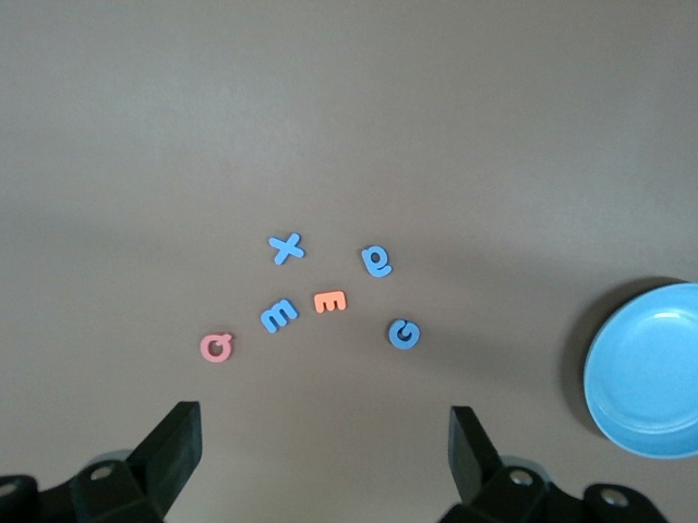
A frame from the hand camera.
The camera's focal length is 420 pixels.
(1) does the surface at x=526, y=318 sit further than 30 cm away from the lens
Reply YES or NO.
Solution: YES
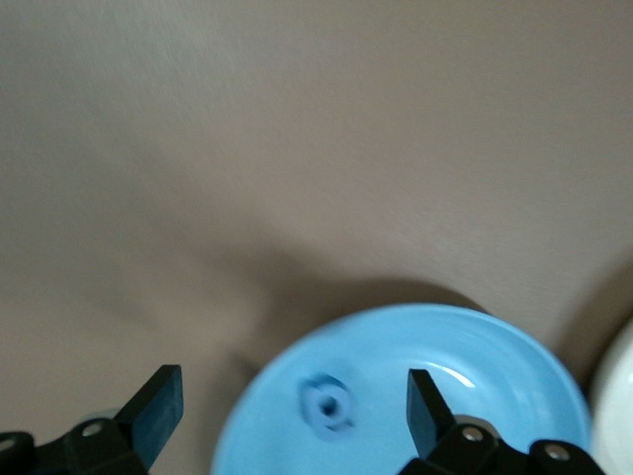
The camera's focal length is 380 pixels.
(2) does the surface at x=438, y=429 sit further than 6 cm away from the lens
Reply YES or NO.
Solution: YES
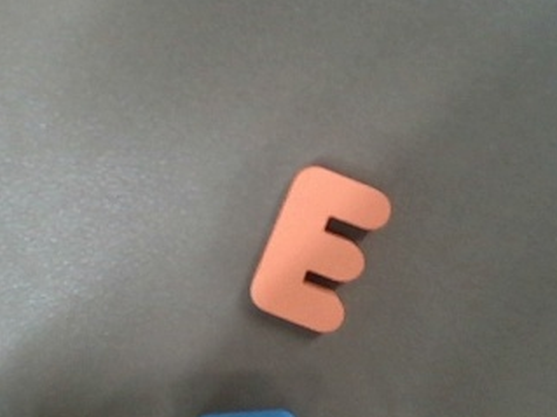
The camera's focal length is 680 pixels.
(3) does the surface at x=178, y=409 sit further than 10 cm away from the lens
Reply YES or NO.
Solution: YES
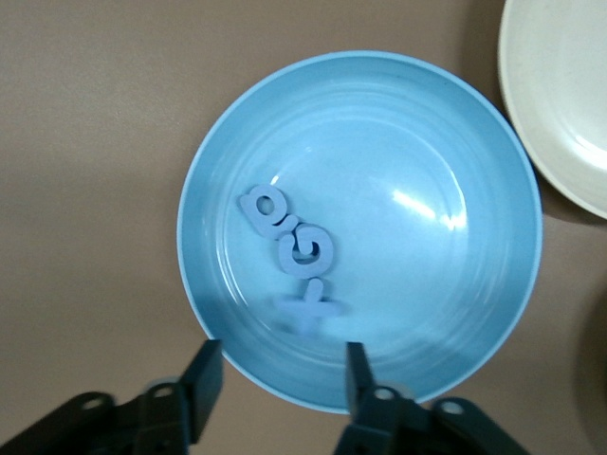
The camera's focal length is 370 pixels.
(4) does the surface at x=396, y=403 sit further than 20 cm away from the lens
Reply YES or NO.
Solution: NO
